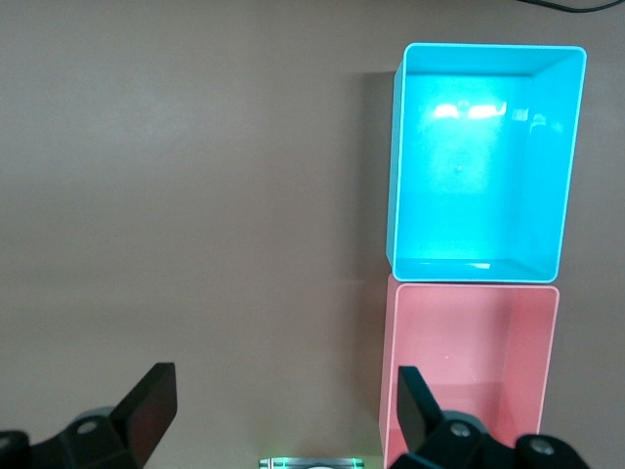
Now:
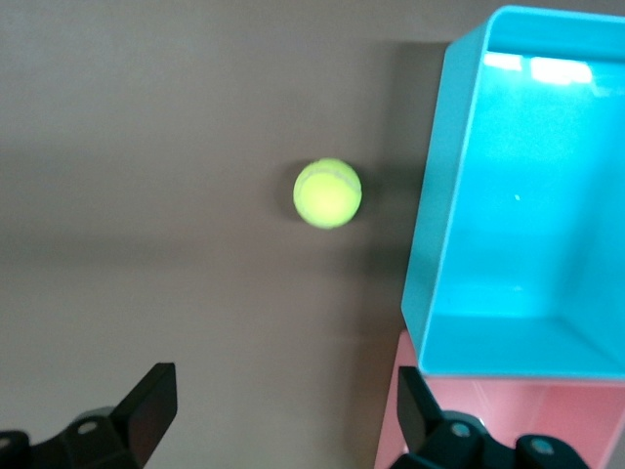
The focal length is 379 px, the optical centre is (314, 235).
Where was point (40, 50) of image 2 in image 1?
[154, 97]
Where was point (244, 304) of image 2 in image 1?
[275, 256]
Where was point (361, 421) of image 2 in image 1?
[367, 354]
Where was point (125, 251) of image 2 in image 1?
[196, 220]
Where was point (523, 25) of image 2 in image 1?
[428, 57]
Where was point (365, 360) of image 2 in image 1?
[364, 299]
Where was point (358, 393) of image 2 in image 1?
[362, 328]
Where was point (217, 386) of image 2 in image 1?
[257, 323]
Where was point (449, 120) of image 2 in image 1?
[396, 115]
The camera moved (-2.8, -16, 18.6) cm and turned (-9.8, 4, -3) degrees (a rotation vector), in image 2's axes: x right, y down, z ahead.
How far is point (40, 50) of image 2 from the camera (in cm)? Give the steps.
In image 1: (154, 97)
Lens distortion: small
Without the rotation = (154, 97) rotated by (9.8, -4, 3) degrees = (116, 1)
Shift in x = 116 - 40 = 76 px
Pixels from centre = 116 - 314 = -198 px
Depth = (focal length * move right - pixels from centre * move ahead) / shift = (379 * (-2.8) - (-198) * 18.6) / 76 = (-1061.2 - (-3682.8)) / 76 = 2621.6 / 76 = 34.5 cm
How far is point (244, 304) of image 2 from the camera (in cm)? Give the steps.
In image 1: (275, 256)
Lens distortion: small
Without the rotation = (275, 256) rotated by (9.8, -4, 3) degrees = (248, 188)
Shift in y = 188 - 304 = -116 px
Pixels from centre = 188 - 235 = -47 px
Depth = (focal length * move down - pixels from centre * move ahead) / shift = (379 * (-16) - (-47) * 18.6) / (-116) = (-6064 - (-874.2)) / (-116) = -5189.8 / (-116) = 44.7 cm
